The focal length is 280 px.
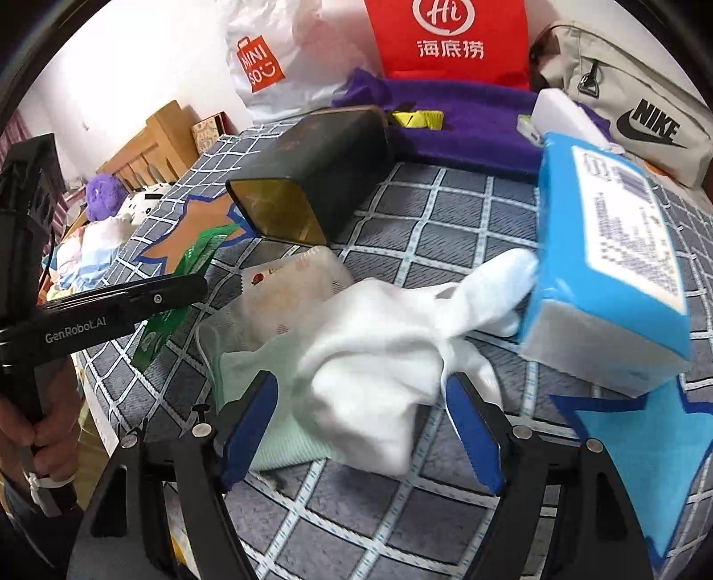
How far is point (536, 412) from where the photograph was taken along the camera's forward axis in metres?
0.103

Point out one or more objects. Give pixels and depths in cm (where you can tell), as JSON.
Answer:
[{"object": "white sachet", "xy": [288, 281], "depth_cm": 17.0}, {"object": "pale green mask", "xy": [296, 431], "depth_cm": 11.8}, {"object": "purple towel", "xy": [467, 120], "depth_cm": 26.1}, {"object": "blue tissue pack", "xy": [610, 250]}, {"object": "blue star", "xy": [660, 447]}, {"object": "Nike pouch", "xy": [637, 120]}]

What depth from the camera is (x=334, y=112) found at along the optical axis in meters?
0.195

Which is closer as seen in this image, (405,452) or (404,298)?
(405,452)

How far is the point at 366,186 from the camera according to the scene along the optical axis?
8.00 inches

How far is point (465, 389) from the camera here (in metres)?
0.093

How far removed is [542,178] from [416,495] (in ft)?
0.658

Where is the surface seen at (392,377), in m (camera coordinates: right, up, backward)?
(0.012, -0.030, -0.111)

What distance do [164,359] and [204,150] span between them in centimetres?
83.8

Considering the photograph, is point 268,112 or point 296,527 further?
point 268,112

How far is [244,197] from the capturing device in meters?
0.176

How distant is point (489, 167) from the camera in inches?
7.62

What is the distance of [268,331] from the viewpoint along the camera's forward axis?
0.513ft

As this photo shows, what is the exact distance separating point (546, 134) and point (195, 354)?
295mm

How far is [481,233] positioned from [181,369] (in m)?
0.229

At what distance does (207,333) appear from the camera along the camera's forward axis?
167 millimetres

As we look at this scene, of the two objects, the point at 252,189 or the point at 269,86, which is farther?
the point at 269,86

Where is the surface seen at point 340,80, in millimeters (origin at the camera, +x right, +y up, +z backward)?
(-33, 342, -319)
